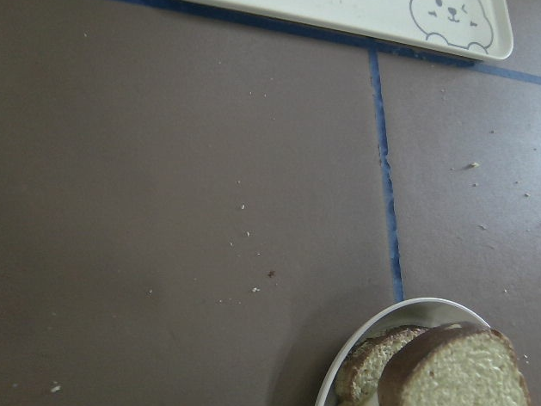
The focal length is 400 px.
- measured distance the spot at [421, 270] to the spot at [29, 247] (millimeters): 283
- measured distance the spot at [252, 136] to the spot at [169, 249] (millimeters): 100
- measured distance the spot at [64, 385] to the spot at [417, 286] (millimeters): 260
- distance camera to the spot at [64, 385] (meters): 0.218
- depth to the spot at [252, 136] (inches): 11.4
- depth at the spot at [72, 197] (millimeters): 235
